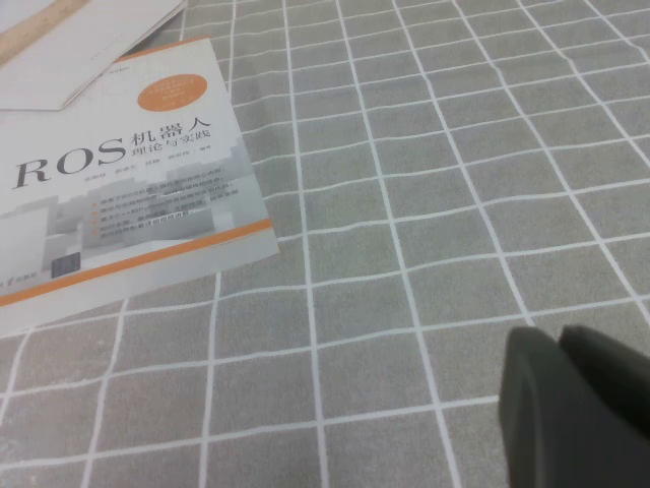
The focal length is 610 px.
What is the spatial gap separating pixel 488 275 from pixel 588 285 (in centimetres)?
4.1

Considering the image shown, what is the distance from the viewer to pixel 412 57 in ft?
1.410

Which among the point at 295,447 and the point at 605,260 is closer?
the point at 295,447

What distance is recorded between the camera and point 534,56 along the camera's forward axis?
0.404 metres

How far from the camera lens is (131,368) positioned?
274mm

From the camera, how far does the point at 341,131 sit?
38.1cm

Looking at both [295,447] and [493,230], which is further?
[493,230]

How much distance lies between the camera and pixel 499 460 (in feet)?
0.702

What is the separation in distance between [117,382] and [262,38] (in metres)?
0.320

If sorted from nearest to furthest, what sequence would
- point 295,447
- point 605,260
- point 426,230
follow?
1. point 295,447
2. point 605,260
3. point 426,230

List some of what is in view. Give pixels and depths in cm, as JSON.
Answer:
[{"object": "book", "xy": [113, 193], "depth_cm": 34.1}]

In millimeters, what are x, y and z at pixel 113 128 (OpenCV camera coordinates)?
(-130, -78, 394)

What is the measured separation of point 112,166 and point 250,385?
0.176 metres

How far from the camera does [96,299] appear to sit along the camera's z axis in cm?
30.5

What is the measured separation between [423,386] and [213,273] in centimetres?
12.3

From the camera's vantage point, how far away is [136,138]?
38.0 centimetres

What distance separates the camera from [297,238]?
1.042ft

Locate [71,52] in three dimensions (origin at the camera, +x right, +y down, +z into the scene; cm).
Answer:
(-18.9, -15.3, 47.7)
